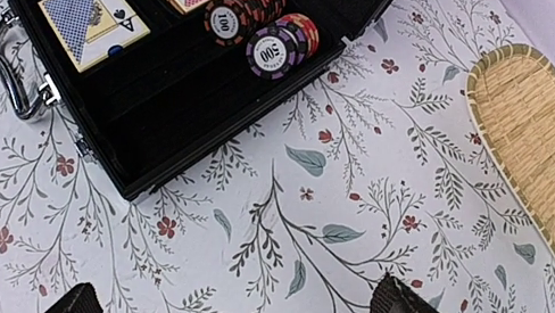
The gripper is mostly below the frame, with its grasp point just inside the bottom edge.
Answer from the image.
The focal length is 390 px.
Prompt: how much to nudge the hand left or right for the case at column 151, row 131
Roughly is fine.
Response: 2in to the left

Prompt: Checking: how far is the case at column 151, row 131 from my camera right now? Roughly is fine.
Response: roughly 10in

